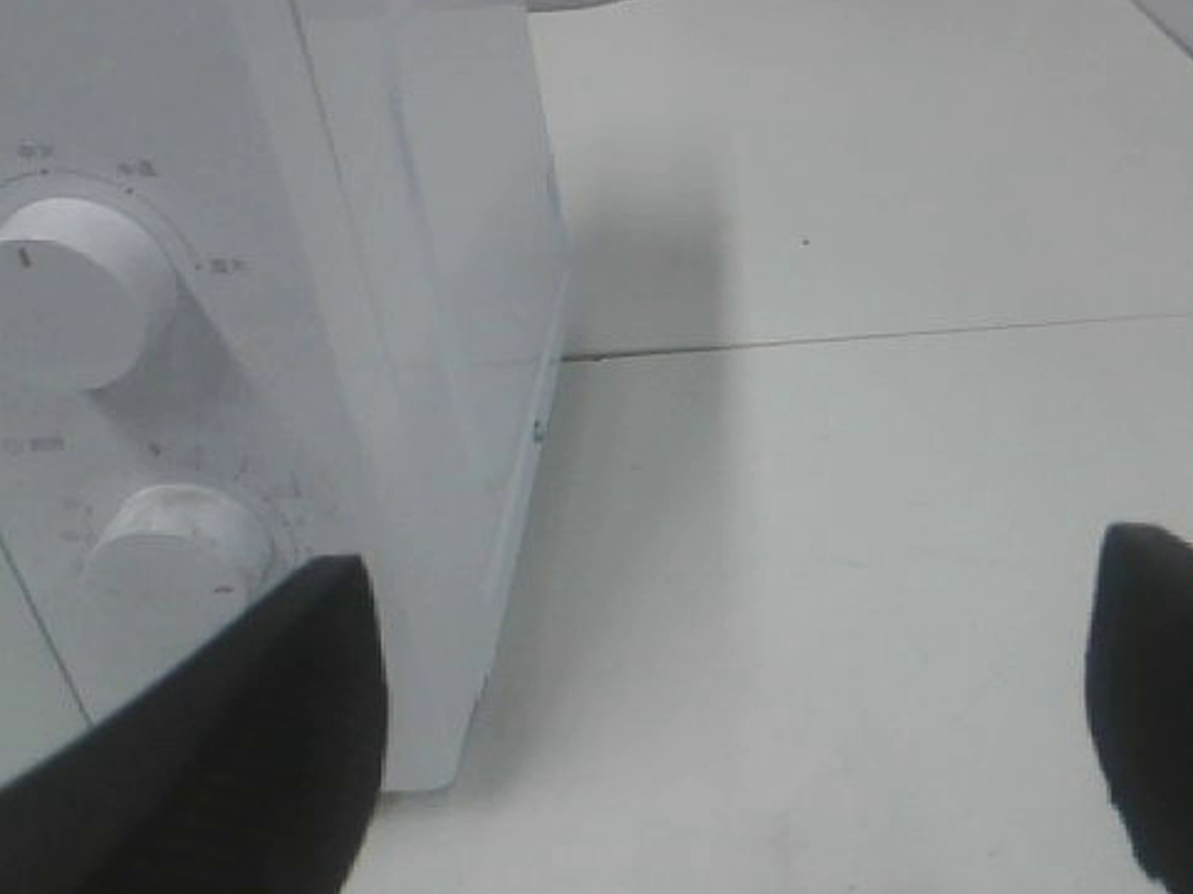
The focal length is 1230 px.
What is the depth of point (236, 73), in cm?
23.9
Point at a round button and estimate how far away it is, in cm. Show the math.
Position in the image: (70, 290)
Endpoints: (1, 362), (137, 226)
Span in the image = sqrt((137 - 1)**2 + (362 - 226)**2) = 192 px
True span ~ 4.0 cm
Distance from the camera = focal length * true span / span in the image = 1230 * 4.0 / 192 = 25.6 cm
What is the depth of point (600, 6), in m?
0.953
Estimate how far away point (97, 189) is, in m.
0.251
